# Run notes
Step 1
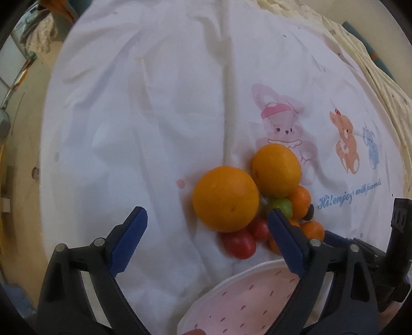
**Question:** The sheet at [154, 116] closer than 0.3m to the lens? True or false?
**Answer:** True.

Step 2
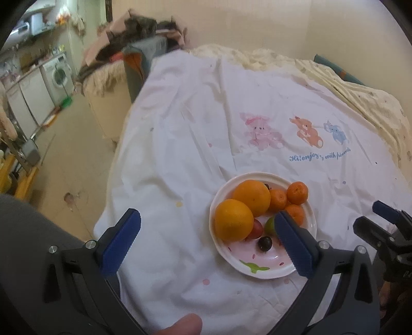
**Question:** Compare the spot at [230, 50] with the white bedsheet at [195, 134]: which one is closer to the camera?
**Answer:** white bedsheet at [195, 134]

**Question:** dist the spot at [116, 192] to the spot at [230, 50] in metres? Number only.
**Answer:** 1.053

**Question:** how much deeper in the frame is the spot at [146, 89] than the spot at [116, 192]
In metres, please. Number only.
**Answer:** 0.140

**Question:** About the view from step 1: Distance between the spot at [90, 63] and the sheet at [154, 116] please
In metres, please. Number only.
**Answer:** 0.137

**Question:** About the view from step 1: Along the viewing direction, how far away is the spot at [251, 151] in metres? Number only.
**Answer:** 0.184

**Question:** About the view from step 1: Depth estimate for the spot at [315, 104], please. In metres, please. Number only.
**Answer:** 0.225

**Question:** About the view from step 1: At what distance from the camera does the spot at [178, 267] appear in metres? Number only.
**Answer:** 0.134

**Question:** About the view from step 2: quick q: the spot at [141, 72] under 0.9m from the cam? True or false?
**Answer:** True.

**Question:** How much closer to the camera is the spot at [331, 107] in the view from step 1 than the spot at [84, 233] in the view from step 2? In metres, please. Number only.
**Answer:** 0.378

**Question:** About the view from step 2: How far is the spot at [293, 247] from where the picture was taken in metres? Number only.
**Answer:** 0.074

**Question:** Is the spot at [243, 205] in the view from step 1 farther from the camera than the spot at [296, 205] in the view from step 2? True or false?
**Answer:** False.

